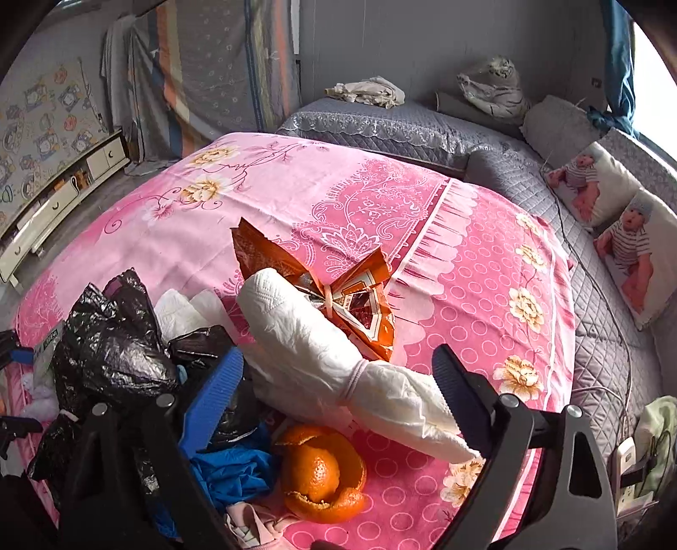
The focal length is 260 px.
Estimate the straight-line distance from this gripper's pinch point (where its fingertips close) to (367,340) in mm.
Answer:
51

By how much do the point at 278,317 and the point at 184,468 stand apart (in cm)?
10.3

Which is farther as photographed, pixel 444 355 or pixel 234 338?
pixel 234 338

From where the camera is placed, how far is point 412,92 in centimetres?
163.6

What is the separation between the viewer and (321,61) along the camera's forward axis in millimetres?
1584

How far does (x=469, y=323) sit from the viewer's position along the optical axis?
0.653 feet

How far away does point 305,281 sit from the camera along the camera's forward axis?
172 mm

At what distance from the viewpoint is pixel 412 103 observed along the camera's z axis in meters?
1.556

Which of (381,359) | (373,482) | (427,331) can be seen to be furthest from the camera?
(427,331)

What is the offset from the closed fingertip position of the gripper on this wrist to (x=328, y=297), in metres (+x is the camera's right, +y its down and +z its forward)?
(-0.007, -0.021, 0.049)

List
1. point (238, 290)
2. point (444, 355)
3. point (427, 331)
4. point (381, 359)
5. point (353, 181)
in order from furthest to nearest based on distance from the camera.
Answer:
point (353, 181), point (238, 290), point (427, 331), point (381, 359), point (444, 355)

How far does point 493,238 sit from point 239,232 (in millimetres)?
277

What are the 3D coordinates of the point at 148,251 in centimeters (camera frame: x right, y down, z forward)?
(-23.7, -2.9, 26.1)

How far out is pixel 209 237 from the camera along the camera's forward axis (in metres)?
0.274

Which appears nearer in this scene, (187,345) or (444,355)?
(444,355)

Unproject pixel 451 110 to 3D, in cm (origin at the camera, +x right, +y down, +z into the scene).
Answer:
(79.0, -115.4, 142.8)

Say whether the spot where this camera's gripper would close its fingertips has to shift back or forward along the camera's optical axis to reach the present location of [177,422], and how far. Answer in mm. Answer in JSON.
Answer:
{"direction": "back", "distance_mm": 69}

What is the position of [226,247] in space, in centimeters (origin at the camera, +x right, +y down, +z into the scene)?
(-12.1, -3.0, 26.4)

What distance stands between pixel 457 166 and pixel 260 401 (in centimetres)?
127.2

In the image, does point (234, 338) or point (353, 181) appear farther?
point (353, 181)

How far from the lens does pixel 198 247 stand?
26.6cm

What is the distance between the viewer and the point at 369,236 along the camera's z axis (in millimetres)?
279

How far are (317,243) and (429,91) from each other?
2.068 m

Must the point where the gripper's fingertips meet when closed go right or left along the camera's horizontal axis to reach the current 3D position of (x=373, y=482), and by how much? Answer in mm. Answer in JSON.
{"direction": "right", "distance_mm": 21}

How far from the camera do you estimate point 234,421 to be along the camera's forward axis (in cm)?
11.9

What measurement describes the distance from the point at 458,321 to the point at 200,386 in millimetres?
196

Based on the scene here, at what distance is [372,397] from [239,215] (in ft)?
0.869
